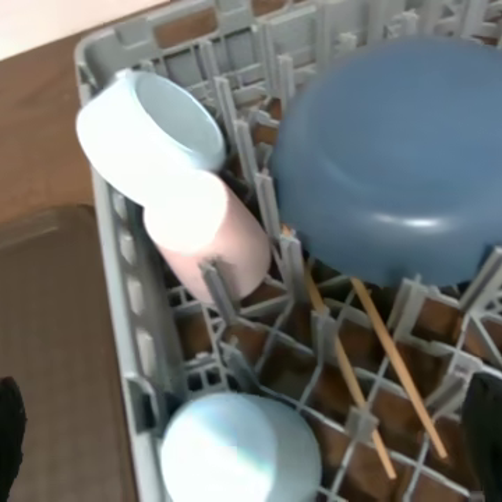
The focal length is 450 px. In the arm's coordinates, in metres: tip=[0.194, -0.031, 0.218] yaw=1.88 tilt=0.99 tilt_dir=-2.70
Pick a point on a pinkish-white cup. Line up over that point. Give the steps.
Pinkish-white cup: at (201, 223)
Where the gripper would land: (287, 474)
Error right in the picture ≈ -0.044 m
Error up in the picture ≈ 0.137 m
Picture right, in the arm's axes = (cos(yaw), sin(yaw)) = (cos(1.88), sin(1.88)) = (-0.304, 0.953)
Picture up, in the arm's axes = (-sin(yaw), cos(yaw)) = (-0.953, -0.304)
Move = error right * picture right + error up * picture up = -0.044 * (-0.304, 0.953) + 0.137 * (-0.953, -0.304) = (-0.117, -0.084) m
Goal = tip + move = (0.194, -0.031) + (-0.117, -0.084) = (0.077, -0.115) m
Distance to move = sqrt((-0.117)^2 + (-0.084)^2) = 0.144 m
Lined up to begin with (within 0.02 m)? 0.144 >= 0.02, so no
